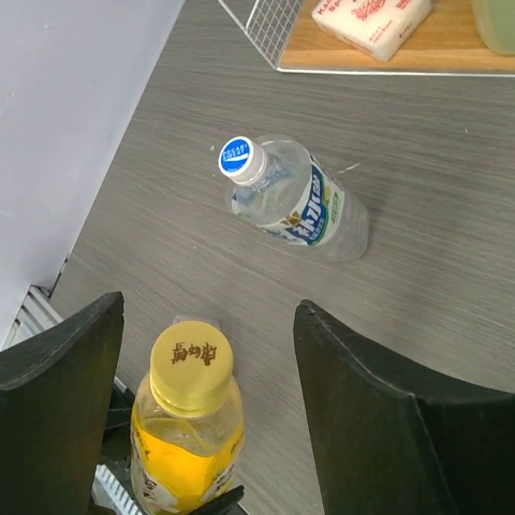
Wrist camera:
Q1. Could a parallel gripper set to 10 centimeters close around the blue-labelled bottle near (x=280, y=190)?
Options: Yes | No
A1. Yes

Q2. Who's closer to the camera, the blue-labelled bottle near (x=280, y=190) or the yellow bottle near (x=187, y=415)?
Options: the blue-labelled bottle | the yellow bottle
A2. the yellow bottle

Q3. Edge to edge, how wide is the cap near (x=192, y=358)?
Options: 8.8 centimeters | 6.2 centimeters | 3.0 centimeters | 4.3 centimeters
A3. 3.0 centimeters

Q4. From the blue-labelled bottle near (x=280, y=190), how far is the yellow bottle near (x=187, y=415)?
Options: 56.0 centimeters | 38.9 centimeters | 18.7 centimeters | 27.0 centimeters
A4. 18.7 centimeters

